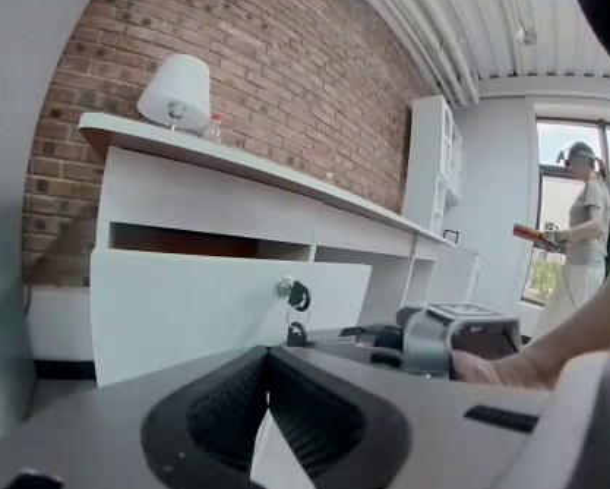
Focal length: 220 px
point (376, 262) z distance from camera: 813 mm.
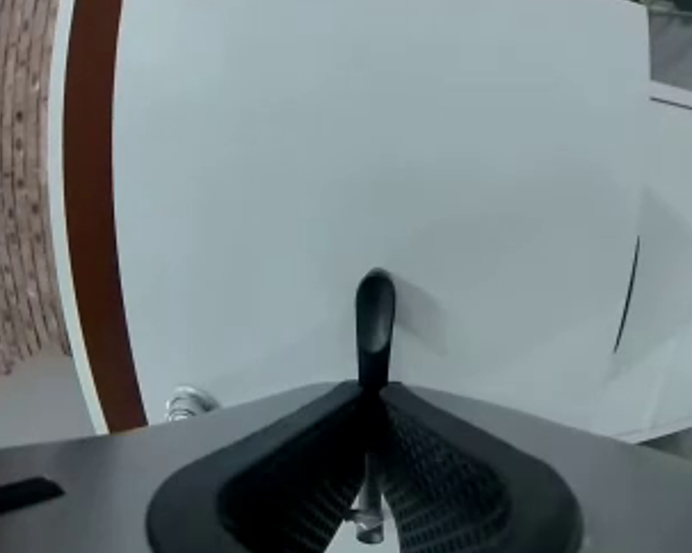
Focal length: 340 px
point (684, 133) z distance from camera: 169 mm.
